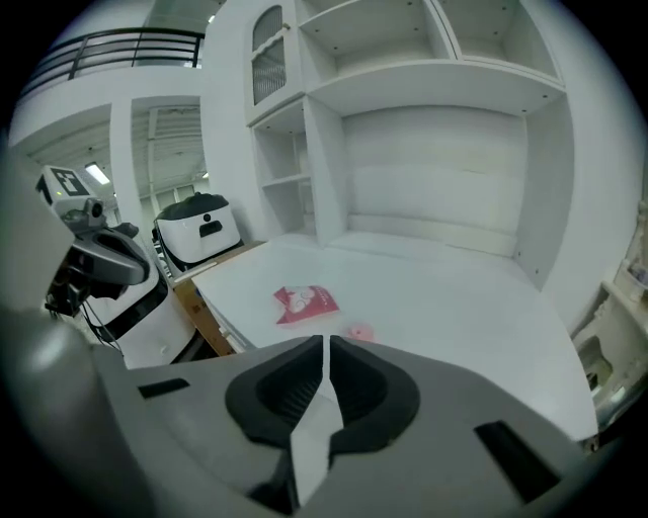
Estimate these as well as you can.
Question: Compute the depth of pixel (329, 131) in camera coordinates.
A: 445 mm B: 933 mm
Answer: A

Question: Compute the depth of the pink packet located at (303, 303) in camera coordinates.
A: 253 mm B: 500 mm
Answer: A

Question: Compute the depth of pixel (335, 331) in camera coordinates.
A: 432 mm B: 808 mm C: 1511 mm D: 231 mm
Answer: D

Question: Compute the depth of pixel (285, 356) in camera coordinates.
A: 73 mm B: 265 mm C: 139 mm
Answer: A

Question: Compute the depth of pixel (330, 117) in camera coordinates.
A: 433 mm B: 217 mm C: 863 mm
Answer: A

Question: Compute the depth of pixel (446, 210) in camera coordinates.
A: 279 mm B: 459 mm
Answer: B

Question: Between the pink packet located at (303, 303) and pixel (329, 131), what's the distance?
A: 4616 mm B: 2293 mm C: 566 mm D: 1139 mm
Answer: C

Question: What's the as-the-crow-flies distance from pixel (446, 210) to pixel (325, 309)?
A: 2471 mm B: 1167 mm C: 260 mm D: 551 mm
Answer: D

